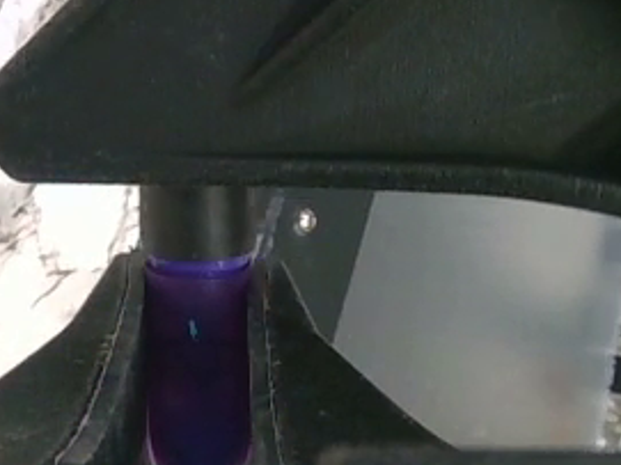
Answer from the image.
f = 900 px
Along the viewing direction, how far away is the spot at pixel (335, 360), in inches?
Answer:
About 3.9 inches from the camera.
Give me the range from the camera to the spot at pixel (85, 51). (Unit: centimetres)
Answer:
Roughly 11.0 centimetres from the viewpoint.
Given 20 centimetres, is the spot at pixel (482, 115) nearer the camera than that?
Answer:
yes
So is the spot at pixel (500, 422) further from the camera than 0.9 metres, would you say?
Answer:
no
